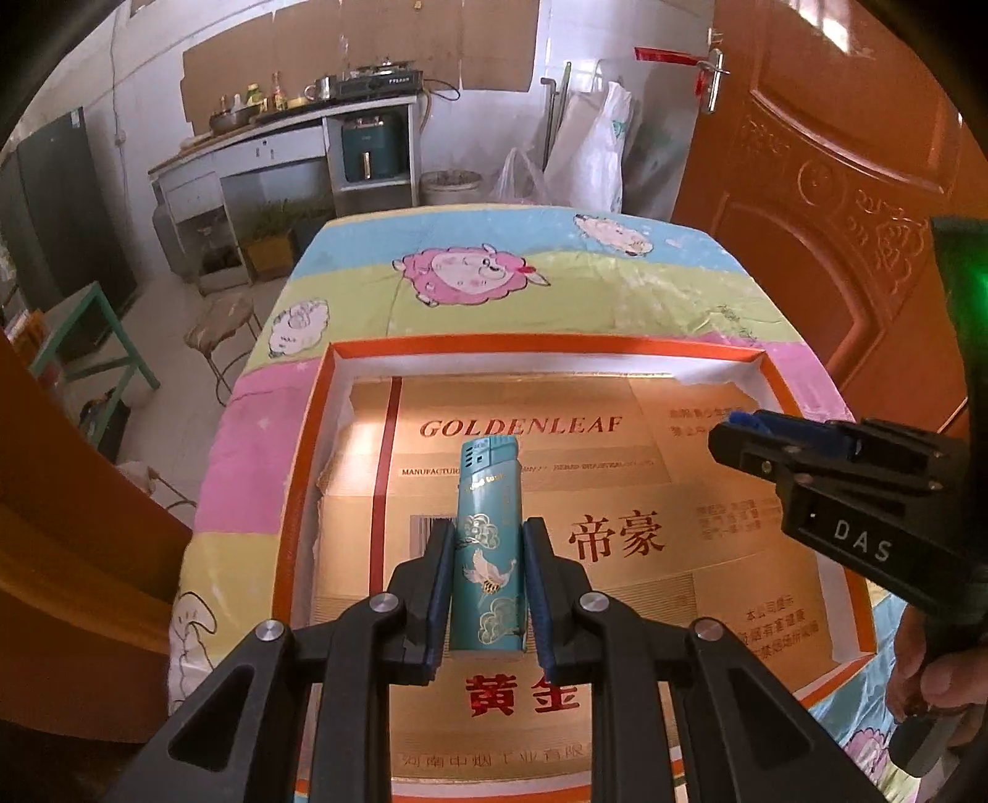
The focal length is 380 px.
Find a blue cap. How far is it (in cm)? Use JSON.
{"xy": [481, 453], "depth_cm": 13.8}
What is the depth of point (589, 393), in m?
0.229
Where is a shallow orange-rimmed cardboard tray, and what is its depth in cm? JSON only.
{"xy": [612, 419], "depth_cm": 21.6}
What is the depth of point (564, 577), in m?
0.092
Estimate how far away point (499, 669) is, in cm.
13.9
